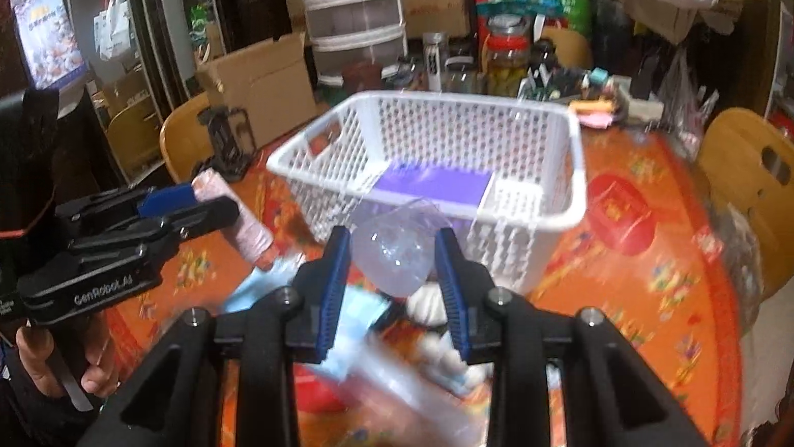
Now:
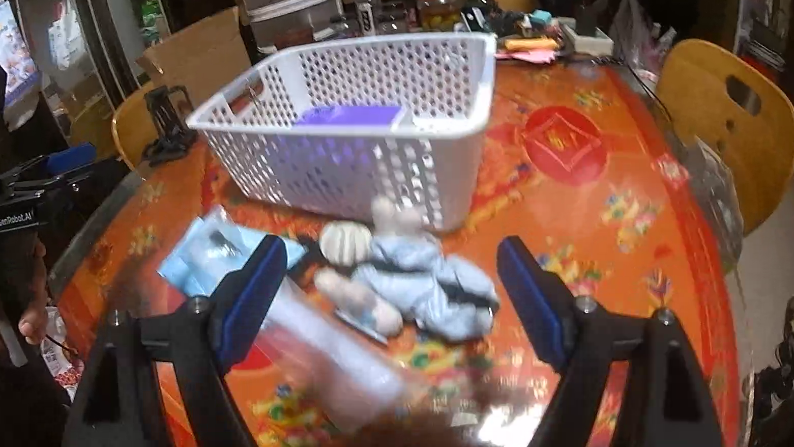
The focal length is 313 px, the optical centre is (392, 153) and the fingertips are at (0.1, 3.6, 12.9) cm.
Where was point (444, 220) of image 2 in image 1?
[522, 287]
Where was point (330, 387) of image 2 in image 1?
[412, 436]
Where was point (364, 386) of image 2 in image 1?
[445, 437]
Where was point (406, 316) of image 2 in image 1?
[488, 375]
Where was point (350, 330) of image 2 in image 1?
[434, 385]
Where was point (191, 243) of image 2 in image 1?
[260, 282]
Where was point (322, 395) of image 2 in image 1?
[401, 442]
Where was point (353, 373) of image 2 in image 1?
[436, 425]
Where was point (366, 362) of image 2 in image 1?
[450, 415]
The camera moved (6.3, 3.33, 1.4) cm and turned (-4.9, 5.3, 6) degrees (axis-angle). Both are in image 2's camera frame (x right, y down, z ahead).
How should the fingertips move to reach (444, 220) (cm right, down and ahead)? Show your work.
In image 1: (522, 287)
Lens distortion: too large to triangulate
Estimated depth ≈ 25.6 cm
Right of the camera ≈ 4.4 cm
Down from the camera ≈ 5.6 cm
Offset = (right, down, depth) - fingertips = (4.4, 5.6, 25.6) - (0.1, 3.6, 12.9) = (4.3, 2.0, 12.7) cm
If I closed now, would that point be between the fingertips? no
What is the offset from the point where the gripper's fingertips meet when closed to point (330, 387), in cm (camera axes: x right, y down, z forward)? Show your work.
In image 1: (412, 436)
Lens distortion: too large to triangulate
Estimated depth ≈ 17.0 cm
Right of the camera ≈ -4.3 cm
Down from the camera ≈ 16.2 cm
Offset = (right, down, depth) - fingertips = (-4.3, 16.2, 17.0) - (0.1, 3.6, 12.9) = (-4.4, 12.6, 4.1) cm
If I closed now, would that point be between the fingertips? no
